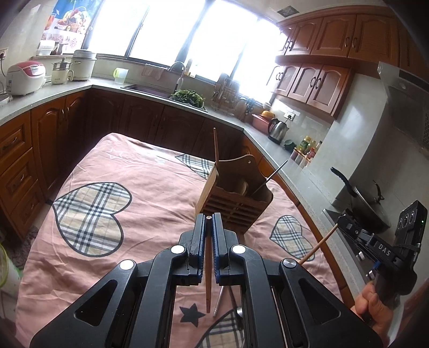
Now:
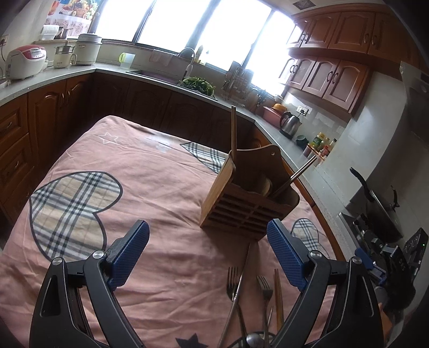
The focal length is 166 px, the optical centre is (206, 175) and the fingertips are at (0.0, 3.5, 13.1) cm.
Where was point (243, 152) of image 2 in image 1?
[224, 162]
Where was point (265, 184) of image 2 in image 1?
[243, 185]
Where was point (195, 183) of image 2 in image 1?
[189, 189]
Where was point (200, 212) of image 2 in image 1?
[194, 211]
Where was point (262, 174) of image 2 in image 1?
[241, 179]
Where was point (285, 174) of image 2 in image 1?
[261, 177]
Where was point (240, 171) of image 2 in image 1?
[222, 177]
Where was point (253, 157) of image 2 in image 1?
[233, 165]
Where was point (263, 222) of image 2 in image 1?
[245, 217]
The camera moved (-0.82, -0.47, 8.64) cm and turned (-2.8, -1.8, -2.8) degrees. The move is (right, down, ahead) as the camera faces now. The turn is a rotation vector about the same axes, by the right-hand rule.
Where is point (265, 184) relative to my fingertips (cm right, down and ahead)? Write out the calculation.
Match in image 1: (243, 185)
Lens distortion: too large to triangulate
Depth by eye ≈ 26.6 cm
Right of the camera ≈ 9.9 cm
Down from the camera ≈ 1.4 cm
From the fingertips = (right, down, depth) − fingertips = (9.9, 1.4, 26.6) − (0.0, 3.5, 13.1) = (9.9, -2.1, 13.5) cm
Would the fingertips close on that exact spot? no
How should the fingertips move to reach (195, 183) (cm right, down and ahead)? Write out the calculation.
Match in image 1: (189, 189)
Lens distortion: small
With the camera's turn undone = (189, 189) rotated by (2.8, 1.8, 2.8) degrees = (194, 180)
Parallax in y = 180 − 183 = -3 px, too small to triangulate
Depth by eye ≈ 39.4 cm
Right of the camera = (x − centre x) × depth ÷ focal length = (195 − 206) × 39.4 ÷ 166 = -2.6 cm
Down from the camera = (y − centre y) × depth ÷ focal length = (183 − 175) × 39.4 ÷ 166 = 1.9 cm
From the fingertips = (right, down, depth) − fingertips = (-2.6, 1.9, 39.4) − (0.0, 3.5, 13.1) = (-2.6, -1.6, 26.3) cm
Would the fingertips close on that exact spot? no
